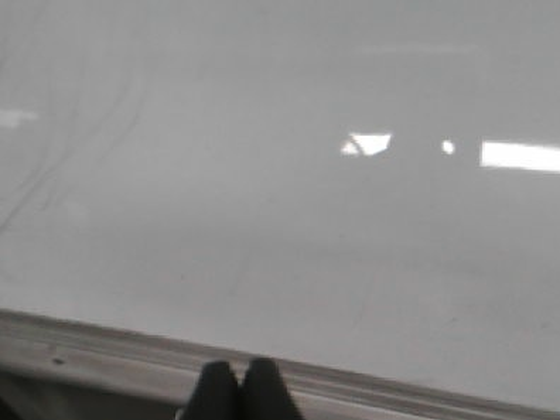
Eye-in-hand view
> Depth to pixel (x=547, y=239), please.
0.183 meters
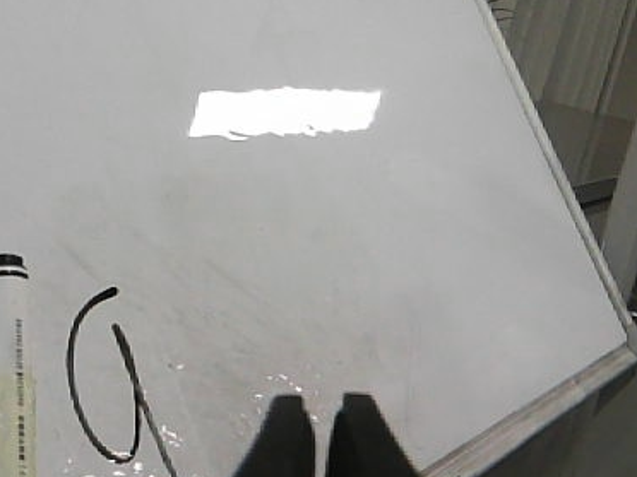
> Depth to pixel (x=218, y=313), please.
0.399 meters
